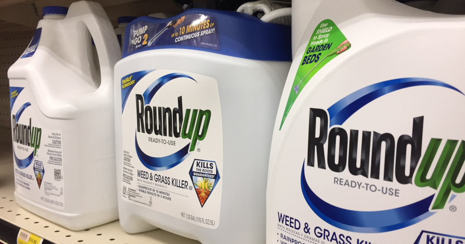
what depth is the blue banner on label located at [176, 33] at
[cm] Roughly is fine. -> 44 cm.
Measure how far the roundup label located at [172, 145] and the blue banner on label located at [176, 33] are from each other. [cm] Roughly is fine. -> 11 cm.
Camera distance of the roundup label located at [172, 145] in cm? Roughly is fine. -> 45 cm.
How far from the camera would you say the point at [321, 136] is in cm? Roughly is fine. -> 36 cm.
